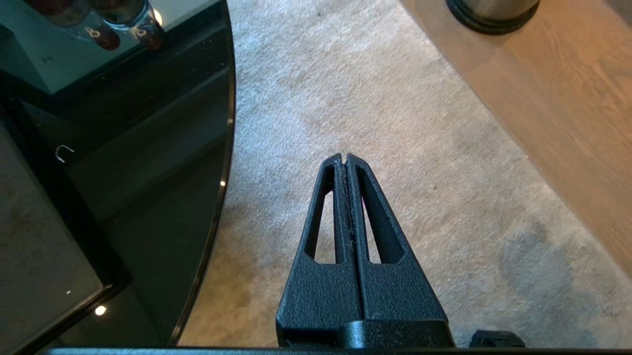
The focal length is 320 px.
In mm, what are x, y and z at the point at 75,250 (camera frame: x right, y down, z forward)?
(-181, 50, 240)

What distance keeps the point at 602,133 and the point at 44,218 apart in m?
1.01

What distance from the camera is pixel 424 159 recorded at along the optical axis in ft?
2.34

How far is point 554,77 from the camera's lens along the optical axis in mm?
755

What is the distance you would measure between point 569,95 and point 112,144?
922mm

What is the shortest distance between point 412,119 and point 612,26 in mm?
559

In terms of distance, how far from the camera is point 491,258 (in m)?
0.68

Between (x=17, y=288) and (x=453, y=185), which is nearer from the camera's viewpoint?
(x=17, y=288)

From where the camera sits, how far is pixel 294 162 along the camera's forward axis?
70.7cm

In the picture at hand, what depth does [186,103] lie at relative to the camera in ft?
0.85

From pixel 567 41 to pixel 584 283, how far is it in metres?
0.57

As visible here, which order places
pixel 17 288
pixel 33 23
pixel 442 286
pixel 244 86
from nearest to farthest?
pixel 17 288, pixel 33 23, pixel 442 286, pixel 244 86

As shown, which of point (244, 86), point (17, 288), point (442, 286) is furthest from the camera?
point (244, 86)

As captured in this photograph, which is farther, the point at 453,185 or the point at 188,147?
the point at 453,185

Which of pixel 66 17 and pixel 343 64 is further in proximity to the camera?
pixel 343 64

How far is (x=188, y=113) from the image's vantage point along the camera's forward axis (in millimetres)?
257

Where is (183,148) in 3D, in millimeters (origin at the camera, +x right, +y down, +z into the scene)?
(-104, -28, 253)

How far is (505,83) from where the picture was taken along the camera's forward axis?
2.463ft

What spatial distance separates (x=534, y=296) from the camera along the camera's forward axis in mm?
663

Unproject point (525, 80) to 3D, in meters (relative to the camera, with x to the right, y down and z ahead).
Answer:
(0.496, -0.247, 0.753)

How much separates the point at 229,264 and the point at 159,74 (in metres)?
0.48

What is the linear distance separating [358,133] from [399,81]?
161 millimetres

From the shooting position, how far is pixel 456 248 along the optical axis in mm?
680
